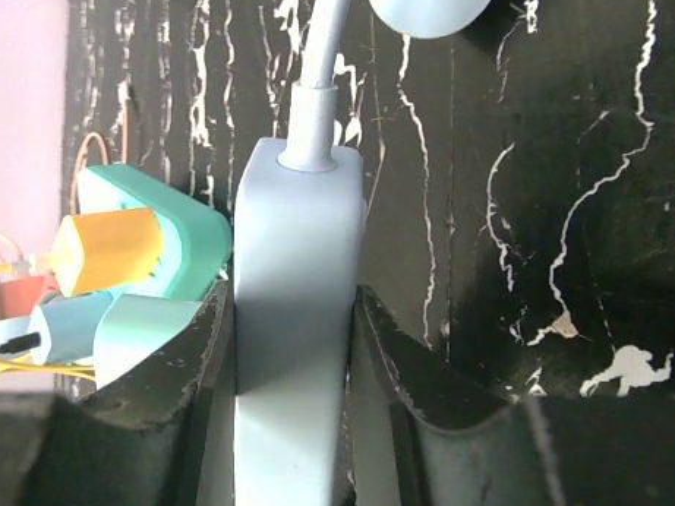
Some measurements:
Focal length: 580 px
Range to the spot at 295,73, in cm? Its depth is about 24.8 cm.
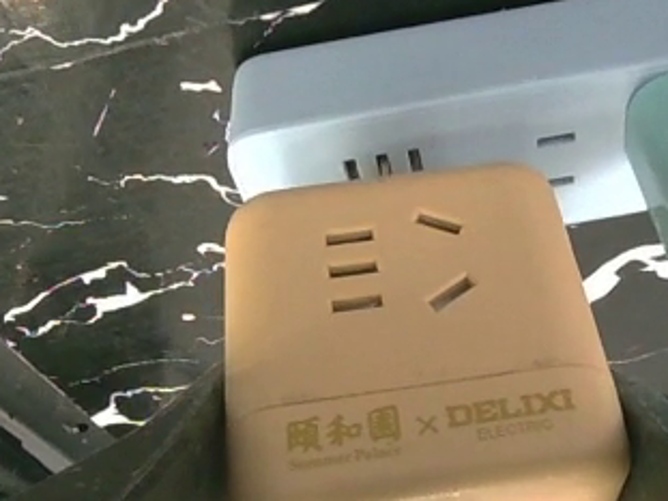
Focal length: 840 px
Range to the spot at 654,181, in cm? Its depth is about 15.0 cm.
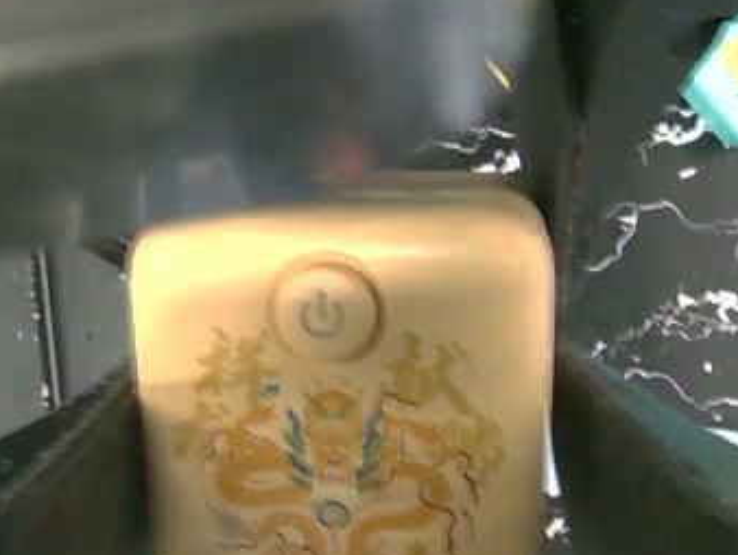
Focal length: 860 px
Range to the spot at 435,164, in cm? Its depth is about 43.0 cm.
